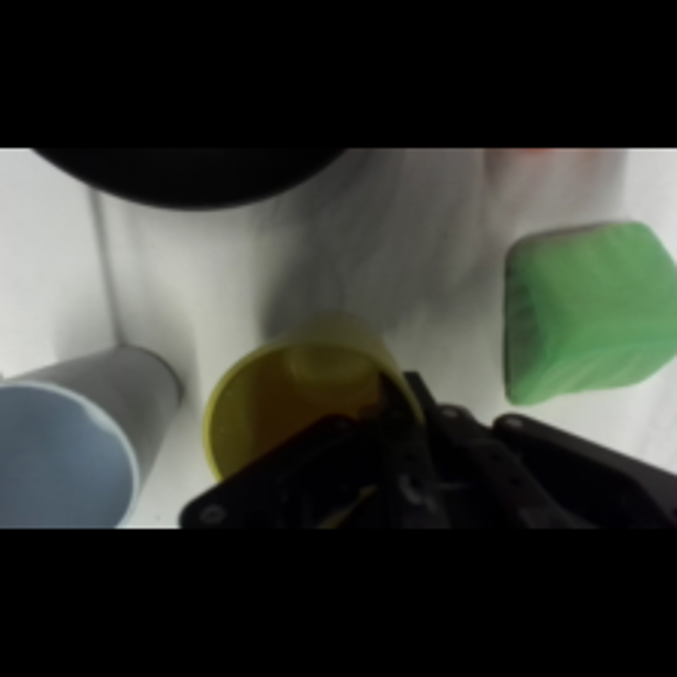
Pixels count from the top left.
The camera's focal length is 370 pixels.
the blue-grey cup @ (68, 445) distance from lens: 20 centimeters
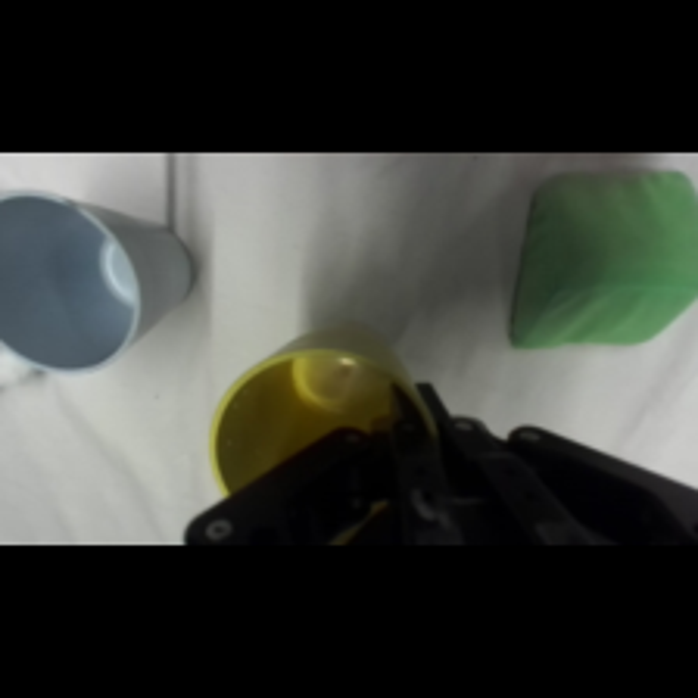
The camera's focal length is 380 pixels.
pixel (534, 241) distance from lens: 21 centimeters
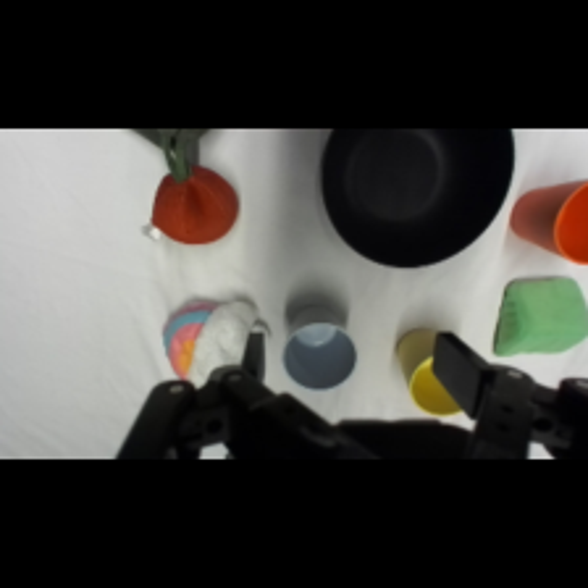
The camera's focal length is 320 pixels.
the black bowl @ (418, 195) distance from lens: 36 centimeters
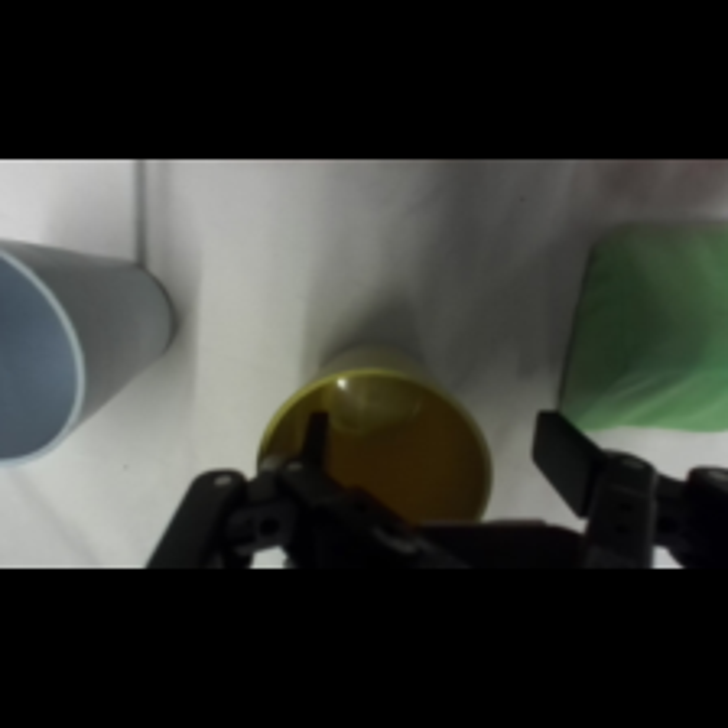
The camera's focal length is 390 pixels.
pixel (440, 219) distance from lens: 18 centimeters
